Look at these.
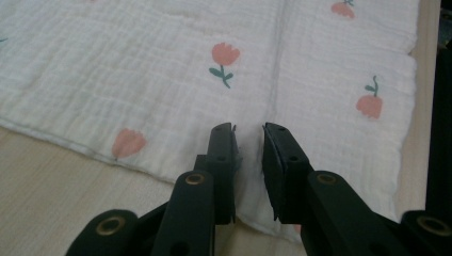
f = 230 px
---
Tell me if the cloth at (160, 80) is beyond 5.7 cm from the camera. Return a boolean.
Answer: true
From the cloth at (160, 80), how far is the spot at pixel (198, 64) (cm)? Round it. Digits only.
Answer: 2
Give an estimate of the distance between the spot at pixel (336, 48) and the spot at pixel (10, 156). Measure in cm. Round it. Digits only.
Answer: 18
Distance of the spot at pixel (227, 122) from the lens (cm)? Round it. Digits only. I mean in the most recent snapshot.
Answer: 10
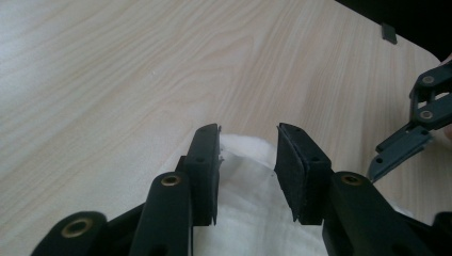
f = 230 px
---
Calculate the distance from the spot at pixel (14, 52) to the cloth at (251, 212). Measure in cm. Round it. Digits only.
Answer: 18
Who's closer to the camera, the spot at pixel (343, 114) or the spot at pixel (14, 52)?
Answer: spot at pixel (14, 52)
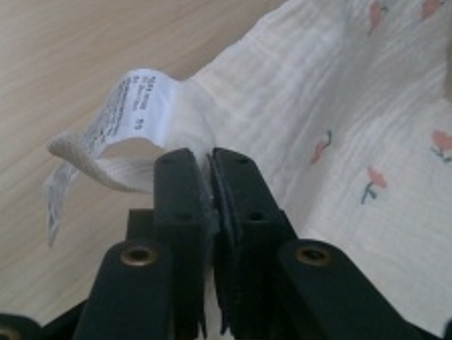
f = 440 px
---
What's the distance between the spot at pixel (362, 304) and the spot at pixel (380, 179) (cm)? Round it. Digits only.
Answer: 22
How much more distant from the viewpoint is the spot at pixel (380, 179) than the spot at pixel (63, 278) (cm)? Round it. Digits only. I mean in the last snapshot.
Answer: 8
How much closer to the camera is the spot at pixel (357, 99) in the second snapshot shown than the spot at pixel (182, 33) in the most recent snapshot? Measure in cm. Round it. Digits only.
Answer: 11
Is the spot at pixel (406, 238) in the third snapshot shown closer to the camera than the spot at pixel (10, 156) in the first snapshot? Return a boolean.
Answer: false
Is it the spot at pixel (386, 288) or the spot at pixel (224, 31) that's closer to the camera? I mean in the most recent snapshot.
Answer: spot at pixel (386, 288)
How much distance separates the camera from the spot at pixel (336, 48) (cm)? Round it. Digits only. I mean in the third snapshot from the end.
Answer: 15
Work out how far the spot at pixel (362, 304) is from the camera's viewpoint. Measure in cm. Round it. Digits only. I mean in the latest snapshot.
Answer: 6
